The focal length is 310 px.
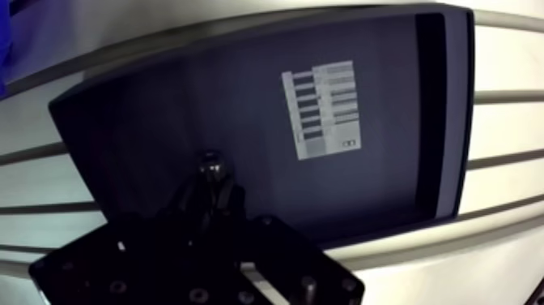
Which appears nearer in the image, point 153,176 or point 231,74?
point 231,74

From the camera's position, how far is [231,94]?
152mm

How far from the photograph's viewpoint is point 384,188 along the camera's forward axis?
18.1cm

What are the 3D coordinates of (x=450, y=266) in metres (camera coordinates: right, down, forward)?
(0.156, 0.091, 0.222)

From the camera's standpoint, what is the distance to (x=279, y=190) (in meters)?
0.182

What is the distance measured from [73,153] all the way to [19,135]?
0.080 meters

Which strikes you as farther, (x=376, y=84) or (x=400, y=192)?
(x=400, y=192)

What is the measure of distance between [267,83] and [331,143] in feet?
0.156

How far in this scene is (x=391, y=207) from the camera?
18.8 cm

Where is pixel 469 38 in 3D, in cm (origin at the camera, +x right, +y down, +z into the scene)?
(9.1, -5.6, 11.1)

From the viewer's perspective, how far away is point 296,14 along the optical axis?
0.138 metres

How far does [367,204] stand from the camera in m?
0.187

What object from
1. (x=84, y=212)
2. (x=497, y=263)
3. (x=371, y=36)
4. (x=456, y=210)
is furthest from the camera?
(x=497, y=263)

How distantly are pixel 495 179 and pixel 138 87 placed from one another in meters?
0.251

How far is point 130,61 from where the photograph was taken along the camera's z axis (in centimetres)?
15.2

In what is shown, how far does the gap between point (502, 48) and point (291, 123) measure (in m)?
0.141

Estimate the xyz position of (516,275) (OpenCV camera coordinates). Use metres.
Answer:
(0.268, 0.123, 0.238)

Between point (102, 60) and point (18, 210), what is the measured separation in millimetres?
177

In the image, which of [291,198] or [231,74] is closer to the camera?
[231,74]

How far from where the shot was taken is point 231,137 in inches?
6.49

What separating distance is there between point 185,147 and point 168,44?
5.7cm

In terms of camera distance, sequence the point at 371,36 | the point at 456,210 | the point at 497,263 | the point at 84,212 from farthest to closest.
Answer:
the point at 497,263, the point at 84,212, the point at 456,210, the point at 371,36

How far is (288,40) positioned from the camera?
138 mm
